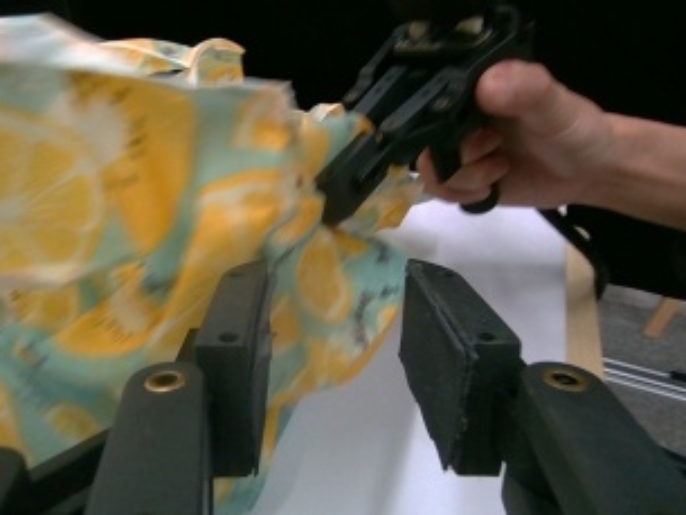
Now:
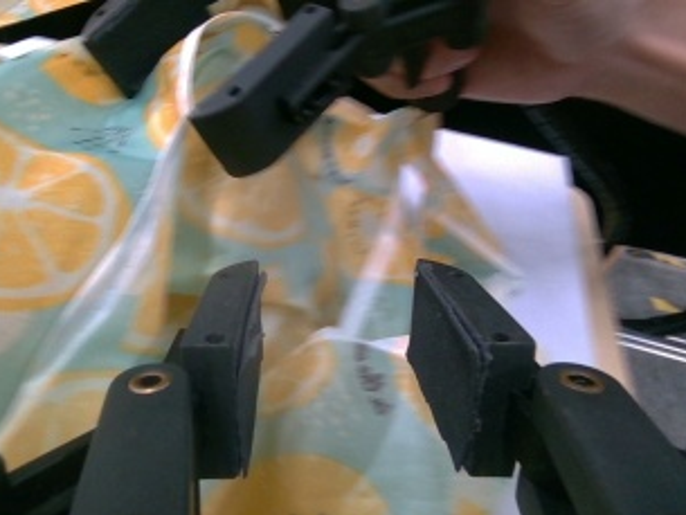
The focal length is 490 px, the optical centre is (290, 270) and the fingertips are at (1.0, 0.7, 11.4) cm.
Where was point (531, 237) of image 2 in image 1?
[523, 265]
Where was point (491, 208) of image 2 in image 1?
[489, 243]
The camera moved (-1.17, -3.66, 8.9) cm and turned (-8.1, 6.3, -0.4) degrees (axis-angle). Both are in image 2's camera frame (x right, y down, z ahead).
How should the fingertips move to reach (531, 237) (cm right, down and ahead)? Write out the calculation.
Match in image 1: (523, 265)
Lens distortion: small
Without the rotation = (523, 265) rotated by (8.1, -6.3, 0.4) degrees = (462, 198)
Disparity in x = 462 - 531 = -69 px
Pixels from centre = 462 - 290 = 172 px
Depth = (focal length × move right - pixels from centre × move ahead) / disparity = (490 × (-1.17) - 172 × 8.9) / (-69) = (-573.3 - 1530.8) / (-69) = -2104.1 / (-69) = 30.5 cm
Right of the camera ≈ 15.1 cm
Down from the camera ≈ -2.1 cm
From the fingertips = (right, down, depth) - fingertips = (15.1, -2.1, 30.5) - (1.0, 0.7, 11.4) = (14.1, -2.8, 19.1) cm
Between the fingers? no
